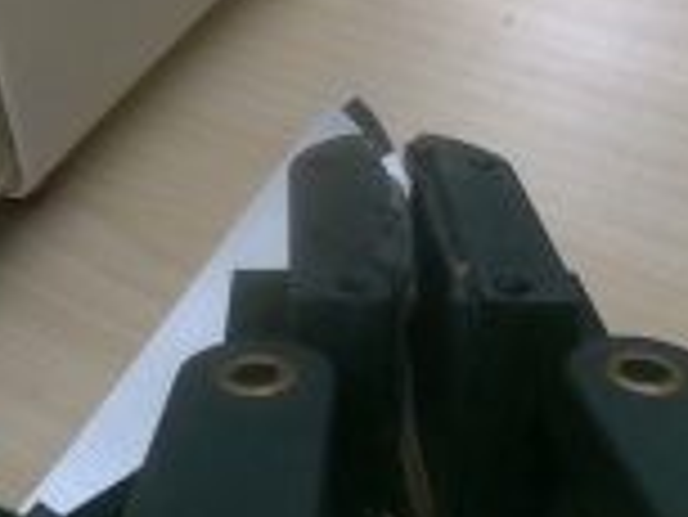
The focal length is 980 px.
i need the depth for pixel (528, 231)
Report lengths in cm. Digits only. 8.7
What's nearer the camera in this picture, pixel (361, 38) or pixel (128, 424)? pixel (128, 424)
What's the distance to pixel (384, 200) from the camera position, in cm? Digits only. 9.7
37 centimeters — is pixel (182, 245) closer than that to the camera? yes
